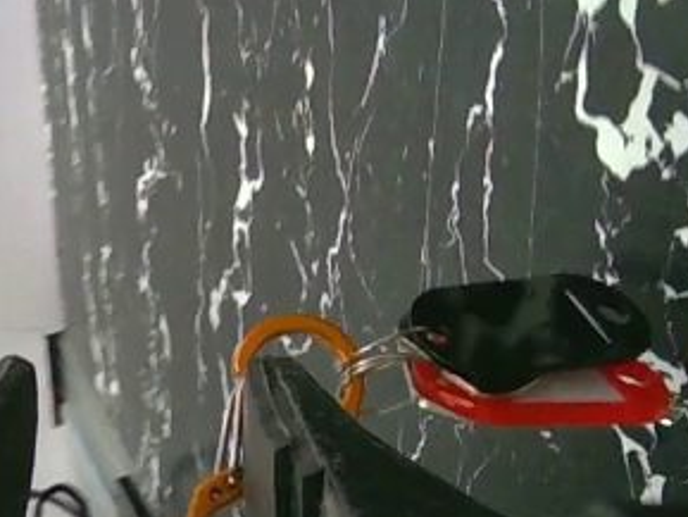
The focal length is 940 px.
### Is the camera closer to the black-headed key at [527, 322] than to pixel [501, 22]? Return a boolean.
true

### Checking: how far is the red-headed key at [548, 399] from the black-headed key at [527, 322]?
0.014 m

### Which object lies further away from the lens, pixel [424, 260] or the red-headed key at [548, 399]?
pixel [424, 260]

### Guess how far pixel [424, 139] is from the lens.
0.251 m

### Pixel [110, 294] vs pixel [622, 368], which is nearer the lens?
pixel [622, 368]

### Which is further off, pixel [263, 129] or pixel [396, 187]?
pixel [263, 129]

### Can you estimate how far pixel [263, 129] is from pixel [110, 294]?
0.287 m

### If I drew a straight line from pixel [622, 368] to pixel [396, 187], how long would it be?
0.107 m

